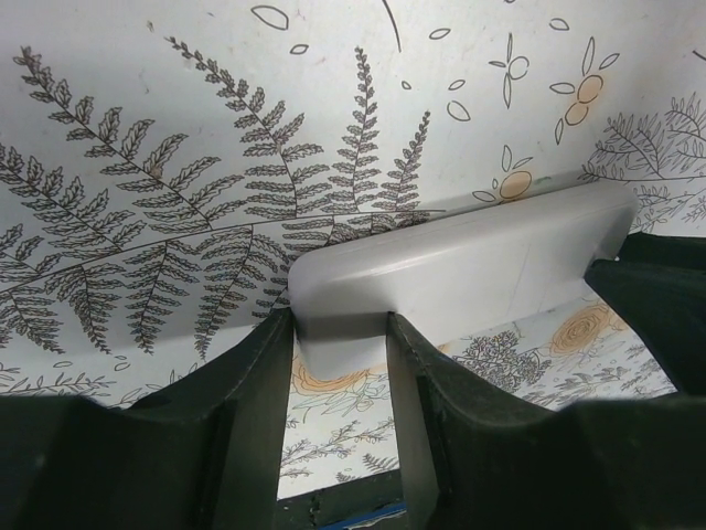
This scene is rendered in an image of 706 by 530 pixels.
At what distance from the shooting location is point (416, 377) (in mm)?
87

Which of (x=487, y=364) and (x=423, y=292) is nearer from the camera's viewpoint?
(x=423, y=292)

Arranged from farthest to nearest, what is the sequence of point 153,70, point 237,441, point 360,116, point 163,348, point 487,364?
1. point 487,364
2. point 163,348
3. point 360,116
4. point 153,70
5. point 237,441

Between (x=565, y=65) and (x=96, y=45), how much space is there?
126mm

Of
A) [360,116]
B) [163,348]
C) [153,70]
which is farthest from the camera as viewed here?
[163,348]

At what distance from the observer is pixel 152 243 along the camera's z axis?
0.394ft

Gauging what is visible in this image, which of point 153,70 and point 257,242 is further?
point 257,242

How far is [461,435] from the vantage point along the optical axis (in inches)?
2.08

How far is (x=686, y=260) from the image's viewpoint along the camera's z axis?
154 millimetres

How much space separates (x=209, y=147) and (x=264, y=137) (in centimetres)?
1.4

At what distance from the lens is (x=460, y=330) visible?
0.17m

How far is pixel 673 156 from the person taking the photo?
173 mm

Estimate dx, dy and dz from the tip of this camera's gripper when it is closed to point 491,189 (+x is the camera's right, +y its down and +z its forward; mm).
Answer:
(53, -46, 1)

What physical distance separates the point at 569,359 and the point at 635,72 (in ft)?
0.56

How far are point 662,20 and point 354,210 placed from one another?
11.1cm

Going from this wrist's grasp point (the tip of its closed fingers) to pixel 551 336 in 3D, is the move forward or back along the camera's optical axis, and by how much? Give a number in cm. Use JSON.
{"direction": "forward", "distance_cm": 8.3}

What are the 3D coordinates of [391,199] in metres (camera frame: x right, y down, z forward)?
(0.015, -0.022, 0.138)

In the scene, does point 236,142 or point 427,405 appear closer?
point 427,405

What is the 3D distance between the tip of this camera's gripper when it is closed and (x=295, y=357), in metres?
0.03

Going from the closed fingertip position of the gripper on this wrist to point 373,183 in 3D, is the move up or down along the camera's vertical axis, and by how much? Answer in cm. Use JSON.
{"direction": "up", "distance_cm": 4.4}

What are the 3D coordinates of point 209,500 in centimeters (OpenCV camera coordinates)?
(-2.0, 3.5, 6.5)

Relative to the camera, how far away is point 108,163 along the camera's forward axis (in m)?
0.10

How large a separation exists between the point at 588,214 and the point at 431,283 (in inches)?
2.47

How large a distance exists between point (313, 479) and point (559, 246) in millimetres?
180

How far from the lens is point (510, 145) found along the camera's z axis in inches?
5.56

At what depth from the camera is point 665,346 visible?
15.7 centimetres

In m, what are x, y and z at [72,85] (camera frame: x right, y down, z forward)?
(-0.058, -0.039, 0.091)
